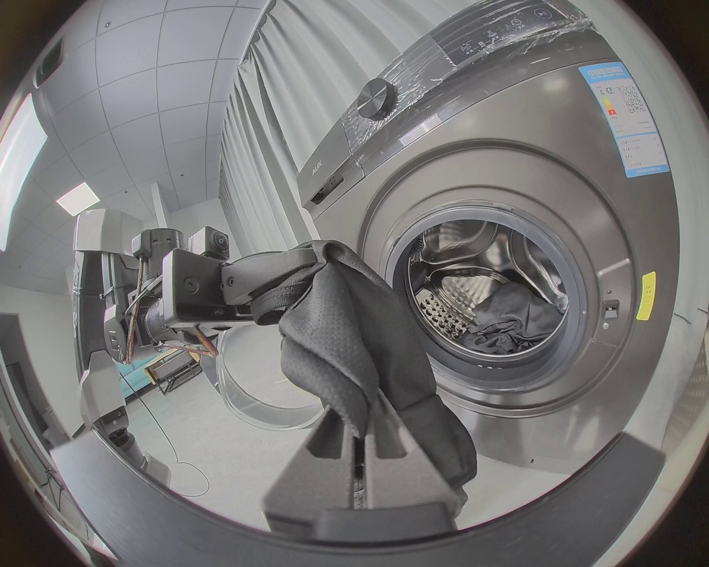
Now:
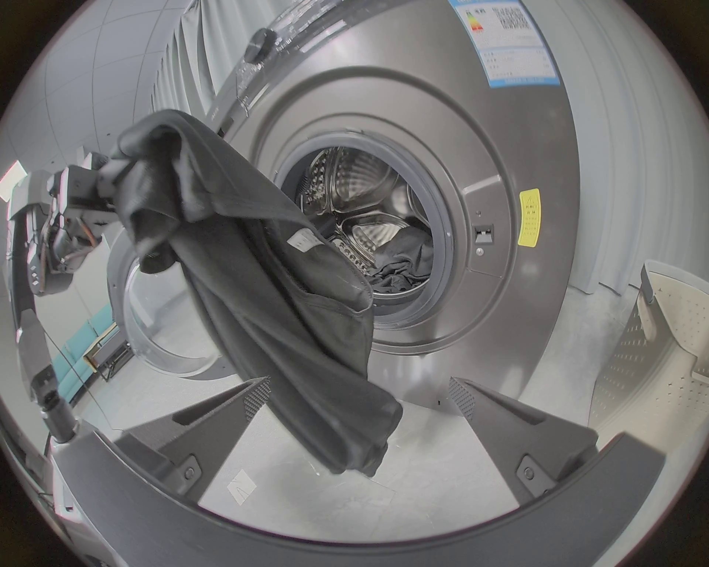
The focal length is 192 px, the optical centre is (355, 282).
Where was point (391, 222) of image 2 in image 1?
[485, 274]
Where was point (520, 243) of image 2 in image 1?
[637, 317]
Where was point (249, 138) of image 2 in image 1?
[366, 200]
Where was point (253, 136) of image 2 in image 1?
[371, 198]
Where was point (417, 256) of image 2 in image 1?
[526, 316]
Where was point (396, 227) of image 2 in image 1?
[488, 279]
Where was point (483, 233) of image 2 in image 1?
[610, 309]
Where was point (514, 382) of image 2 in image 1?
[608, 438]
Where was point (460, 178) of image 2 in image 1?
[597, 259]
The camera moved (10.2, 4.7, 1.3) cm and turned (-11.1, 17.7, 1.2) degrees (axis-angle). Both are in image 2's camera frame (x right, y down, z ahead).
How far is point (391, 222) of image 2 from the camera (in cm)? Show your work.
In image 1: (485, 274)
Lens distortion: too large to triangulate
Depth ≈ 53.3 cm
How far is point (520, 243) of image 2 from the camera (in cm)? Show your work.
In image 1: (637, 317)
Lens distortion: too large to triangulate
Depth ≈ 15.3 cm
